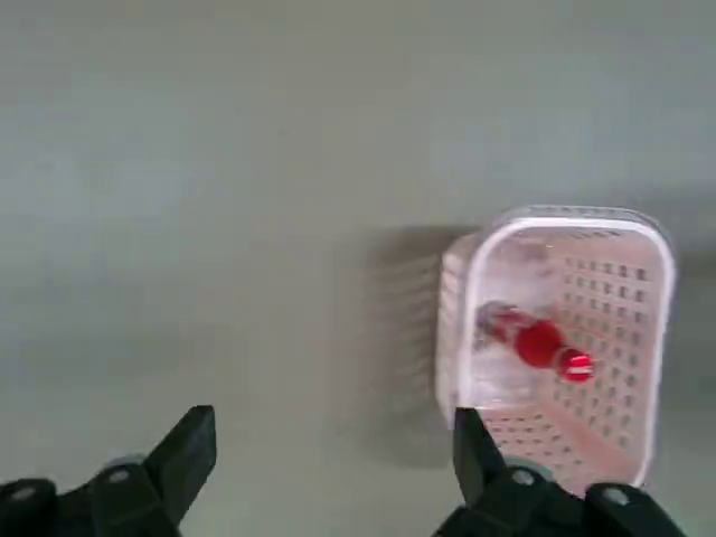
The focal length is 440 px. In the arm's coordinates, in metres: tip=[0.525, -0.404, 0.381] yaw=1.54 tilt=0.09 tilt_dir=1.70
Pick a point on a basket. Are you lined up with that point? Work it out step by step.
Basket: at (600, 276)
Where the gripper would land: (330, 281)
Gap right in the image ≈ 0.291 m
Gap up in the image ≈ 0.012 m
Image right, in the arm's axes = (cos(yaw), sin(yaw)) = (cos(1.54), sin(1.54)) = (0.031, 1.000)
Image up, in the arm's axes = (-sin(yaw), cos(yaw)) = (-1.000, 0.031)
Move = gap right · image right + gap up · image up = 0.291 · (0.031, 1.000) + 0.012 · (-1.000, 0.031) = (-0.003, 0.291) m
New position = tip + move = (0.525, -0.404) + (-0.003, 0.291) = (0.522, -0.113) m
Length of the move = √((-0.003)² + 0.291²) = 0.291 m
Lined up (within 0.02 m)? 0.291 ≥ 0.02, so no
